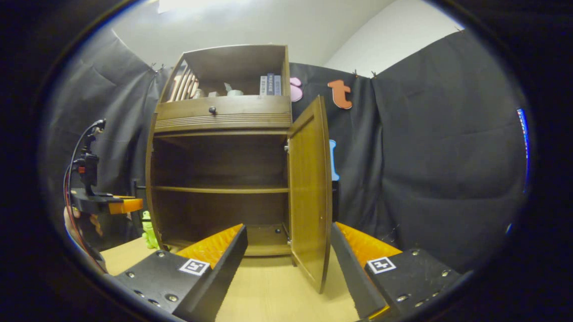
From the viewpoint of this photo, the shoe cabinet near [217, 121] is 20 inches away.
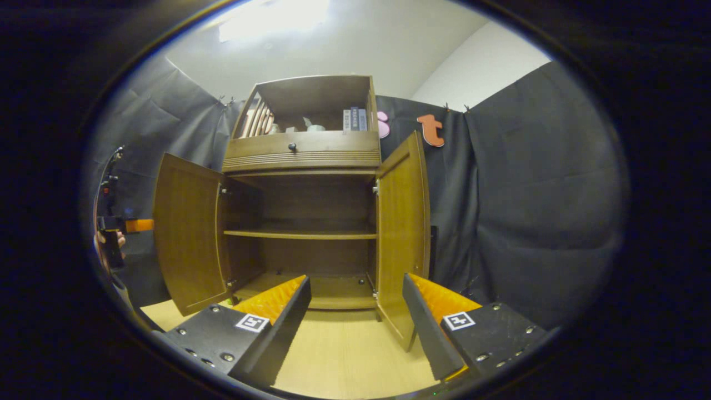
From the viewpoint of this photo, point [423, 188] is 10 inches away.
